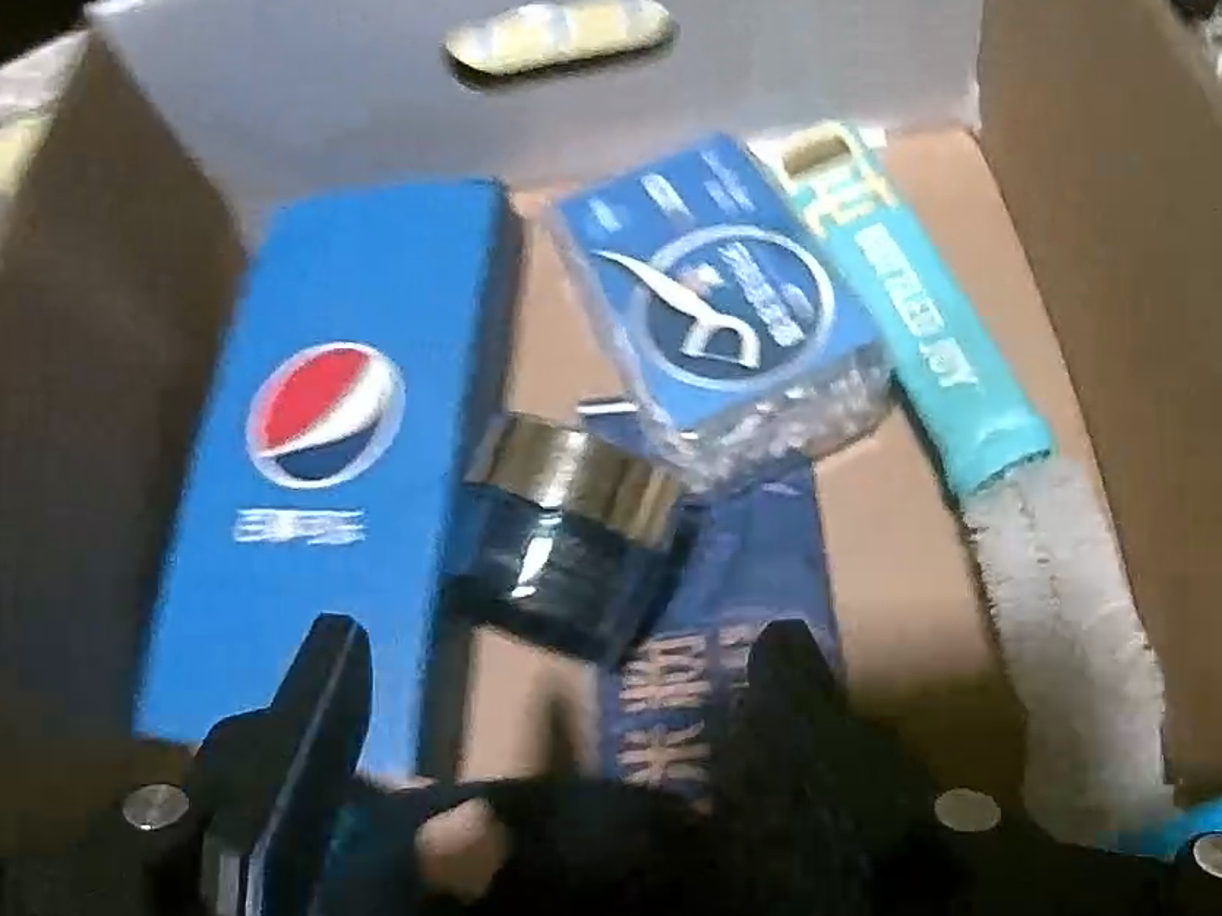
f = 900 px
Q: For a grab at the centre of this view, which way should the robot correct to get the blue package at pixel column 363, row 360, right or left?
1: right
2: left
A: 2
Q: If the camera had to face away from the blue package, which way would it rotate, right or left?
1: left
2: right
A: 2
